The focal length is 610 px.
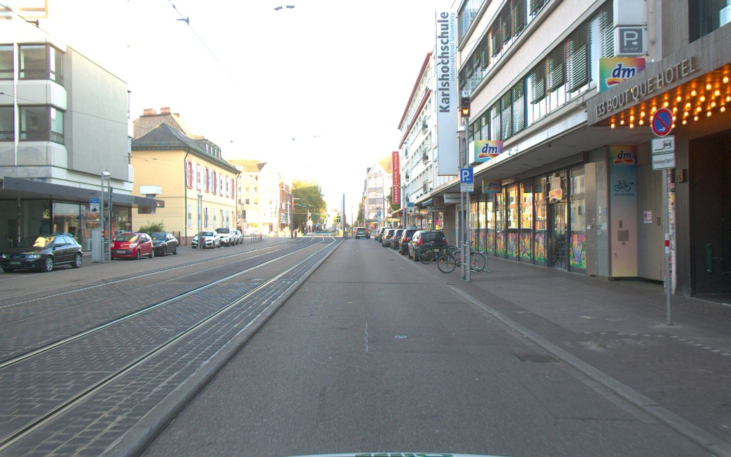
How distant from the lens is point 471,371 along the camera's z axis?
6.85 meters

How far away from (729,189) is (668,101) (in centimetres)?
356

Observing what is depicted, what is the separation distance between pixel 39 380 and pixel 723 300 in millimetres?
11524

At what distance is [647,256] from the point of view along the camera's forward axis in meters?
16.0

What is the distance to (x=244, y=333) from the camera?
8.59 meters

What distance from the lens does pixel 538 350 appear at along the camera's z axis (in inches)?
325

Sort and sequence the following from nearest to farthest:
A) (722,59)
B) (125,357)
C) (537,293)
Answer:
(125,357), (722,59), (537,293)

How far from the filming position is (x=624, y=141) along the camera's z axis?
1607 cm

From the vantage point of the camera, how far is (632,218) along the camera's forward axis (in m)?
16.4

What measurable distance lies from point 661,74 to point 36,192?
89.6ft

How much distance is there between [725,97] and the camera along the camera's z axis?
9.91 m

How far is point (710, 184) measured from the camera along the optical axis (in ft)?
40.4

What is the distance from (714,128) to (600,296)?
400 centimetres

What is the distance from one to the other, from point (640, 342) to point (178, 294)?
10.1m

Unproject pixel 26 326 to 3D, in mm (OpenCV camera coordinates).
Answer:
(-5400, 1518, 9627)

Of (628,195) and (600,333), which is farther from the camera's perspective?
(628,195)

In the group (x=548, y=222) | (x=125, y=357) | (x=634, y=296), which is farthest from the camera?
(x=548, y=222)

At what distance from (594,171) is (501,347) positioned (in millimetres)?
10378

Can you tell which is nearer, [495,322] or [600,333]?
[600,333]

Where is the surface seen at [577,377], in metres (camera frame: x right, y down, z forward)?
(2.23, 1.58, 6.67)

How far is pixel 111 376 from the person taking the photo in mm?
6263

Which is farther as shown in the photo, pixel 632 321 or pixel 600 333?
pixel 632 321

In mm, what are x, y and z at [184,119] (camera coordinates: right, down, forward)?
(-24292, -13034, 79726)
